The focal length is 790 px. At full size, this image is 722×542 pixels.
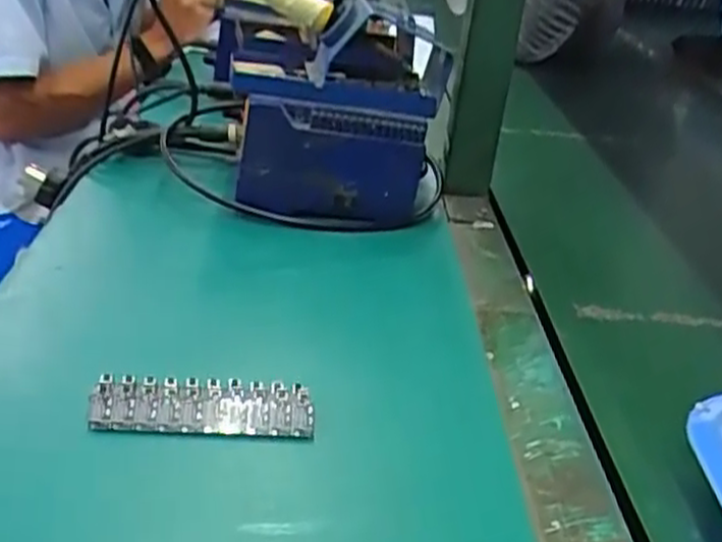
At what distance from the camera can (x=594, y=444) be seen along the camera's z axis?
41.6 cm

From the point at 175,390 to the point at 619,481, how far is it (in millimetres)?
222

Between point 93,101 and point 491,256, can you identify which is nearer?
point 491,256

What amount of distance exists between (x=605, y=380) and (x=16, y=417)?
0.34 metres

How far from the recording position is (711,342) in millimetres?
531

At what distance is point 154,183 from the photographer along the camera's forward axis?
0.63 meters

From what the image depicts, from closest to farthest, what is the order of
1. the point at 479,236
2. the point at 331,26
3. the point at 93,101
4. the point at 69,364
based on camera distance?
the point at 69,364 → the point at 331,26 → the point at 479,236 → the point at 93,101

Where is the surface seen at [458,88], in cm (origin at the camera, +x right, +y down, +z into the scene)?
(8.0, -14.9, 64.9)

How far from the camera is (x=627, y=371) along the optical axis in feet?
1.66

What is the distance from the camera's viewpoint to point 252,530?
0.34 metres

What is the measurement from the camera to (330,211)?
634 millimetres

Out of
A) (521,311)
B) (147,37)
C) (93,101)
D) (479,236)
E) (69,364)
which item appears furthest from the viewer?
(93,101)

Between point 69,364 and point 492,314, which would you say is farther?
point 492,314

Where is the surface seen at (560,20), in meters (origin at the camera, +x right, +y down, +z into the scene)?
(0.307, -0.386, 1.233)

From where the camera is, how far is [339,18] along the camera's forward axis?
0.59 metres

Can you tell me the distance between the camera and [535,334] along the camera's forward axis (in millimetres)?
507

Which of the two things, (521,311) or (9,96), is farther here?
(9,96)

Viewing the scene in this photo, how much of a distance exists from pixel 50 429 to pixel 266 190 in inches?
11.72

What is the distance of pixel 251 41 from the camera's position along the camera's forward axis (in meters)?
0.63

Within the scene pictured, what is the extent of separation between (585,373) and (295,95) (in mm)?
300

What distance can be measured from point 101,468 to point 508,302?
0.974 feet

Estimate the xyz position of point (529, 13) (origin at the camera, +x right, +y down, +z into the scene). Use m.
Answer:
(0.246, -0.377, 1.169)

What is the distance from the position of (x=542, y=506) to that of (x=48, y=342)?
27.7 centimetres
